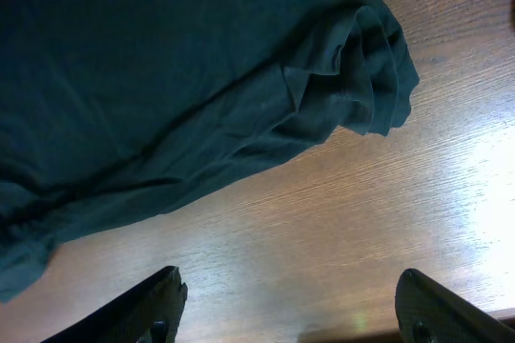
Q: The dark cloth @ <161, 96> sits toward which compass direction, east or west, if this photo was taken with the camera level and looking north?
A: West
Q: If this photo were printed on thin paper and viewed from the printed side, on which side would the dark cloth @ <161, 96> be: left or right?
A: Left
